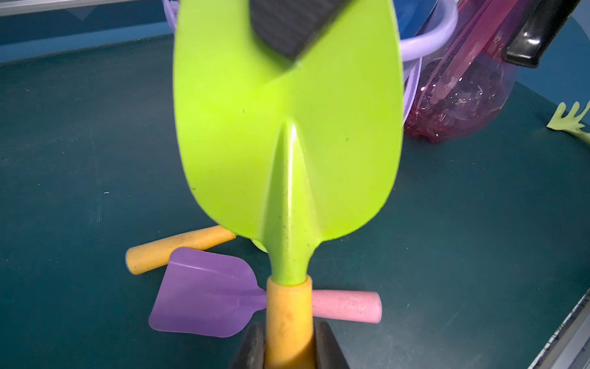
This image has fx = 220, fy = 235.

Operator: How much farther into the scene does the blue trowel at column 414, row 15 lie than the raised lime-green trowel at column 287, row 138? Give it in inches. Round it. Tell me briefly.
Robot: 5in behind.
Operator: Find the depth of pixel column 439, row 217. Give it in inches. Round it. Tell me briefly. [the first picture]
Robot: Its depth is about 11in.
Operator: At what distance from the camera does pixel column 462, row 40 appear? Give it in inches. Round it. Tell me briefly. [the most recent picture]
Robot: The depth is 11in.
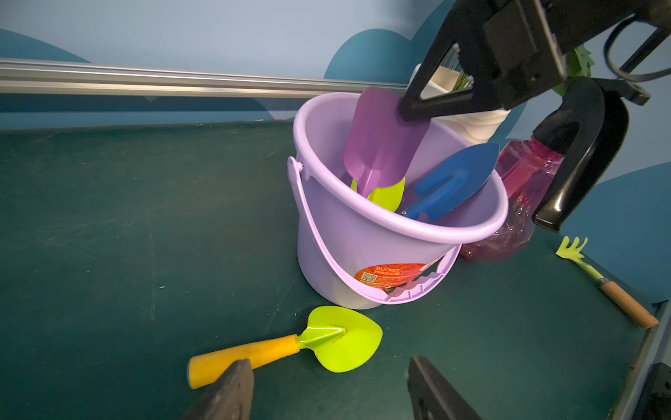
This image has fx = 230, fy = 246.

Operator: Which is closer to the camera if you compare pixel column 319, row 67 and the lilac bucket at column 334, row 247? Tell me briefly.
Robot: Pretty sure it's the lilac bucket at column 334, row 247.
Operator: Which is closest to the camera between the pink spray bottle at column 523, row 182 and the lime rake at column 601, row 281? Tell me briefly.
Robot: The pink spray bottle, by the look of it.
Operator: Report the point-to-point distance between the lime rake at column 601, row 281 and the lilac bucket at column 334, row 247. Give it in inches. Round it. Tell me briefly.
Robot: Looks like 22in.
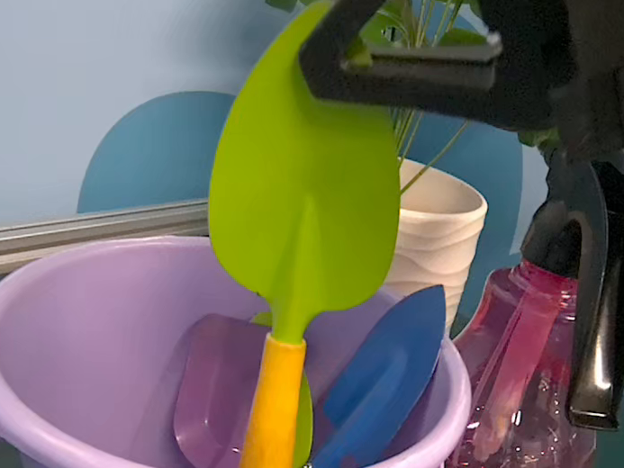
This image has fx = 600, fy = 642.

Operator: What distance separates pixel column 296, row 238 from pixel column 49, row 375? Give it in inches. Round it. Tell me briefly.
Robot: Best guess: 5in.
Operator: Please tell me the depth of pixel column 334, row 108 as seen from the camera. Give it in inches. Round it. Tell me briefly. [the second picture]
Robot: 10in or so.
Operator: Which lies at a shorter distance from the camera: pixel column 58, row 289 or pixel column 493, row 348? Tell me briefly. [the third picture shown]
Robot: The closer one is pixel column 58, row 289.
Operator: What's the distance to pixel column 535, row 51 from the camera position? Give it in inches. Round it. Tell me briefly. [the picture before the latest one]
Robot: That's 5in.
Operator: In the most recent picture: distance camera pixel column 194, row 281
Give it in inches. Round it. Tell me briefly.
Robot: Approximately 13in.
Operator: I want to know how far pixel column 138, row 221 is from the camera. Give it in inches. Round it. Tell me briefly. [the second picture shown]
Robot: Pixel column 138, row 221 sits about 12in away.
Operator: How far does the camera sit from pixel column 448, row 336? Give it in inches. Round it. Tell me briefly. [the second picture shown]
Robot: Approximately 12in.
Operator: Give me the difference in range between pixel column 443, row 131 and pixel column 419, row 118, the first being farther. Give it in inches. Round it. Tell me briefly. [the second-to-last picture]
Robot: Looks like 3in.
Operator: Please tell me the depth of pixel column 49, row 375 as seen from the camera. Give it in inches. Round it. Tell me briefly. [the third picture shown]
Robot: 10in.
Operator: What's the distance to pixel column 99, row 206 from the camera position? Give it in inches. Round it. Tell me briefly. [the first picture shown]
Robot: Approximately 10in.
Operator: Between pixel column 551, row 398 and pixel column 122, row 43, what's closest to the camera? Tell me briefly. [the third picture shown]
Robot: Pixel column 551, row 398, I think.
